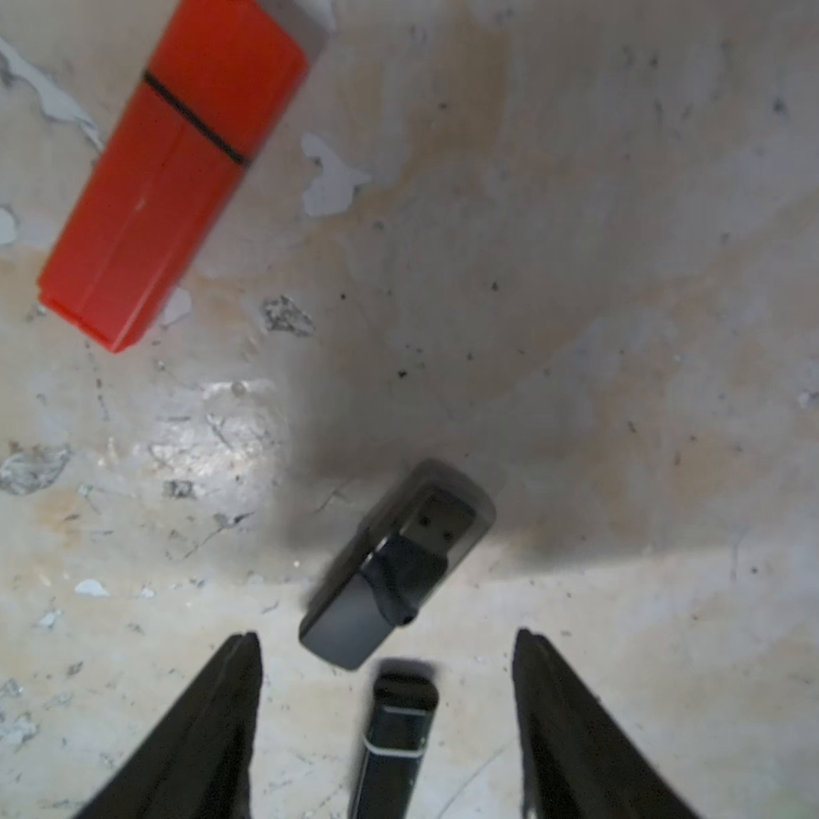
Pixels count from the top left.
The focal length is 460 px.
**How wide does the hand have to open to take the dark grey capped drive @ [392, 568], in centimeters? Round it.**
around 2 centimeters

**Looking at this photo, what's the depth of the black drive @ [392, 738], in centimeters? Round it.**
around 12 centimeters

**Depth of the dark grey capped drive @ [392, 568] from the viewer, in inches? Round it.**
around 4 inches

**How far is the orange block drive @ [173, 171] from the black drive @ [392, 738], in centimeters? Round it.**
around 13 centimeters

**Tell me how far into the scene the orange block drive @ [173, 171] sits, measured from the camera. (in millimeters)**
around 69 millimeters

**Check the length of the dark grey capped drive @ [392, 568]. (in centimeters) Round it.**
around 5 centimeters

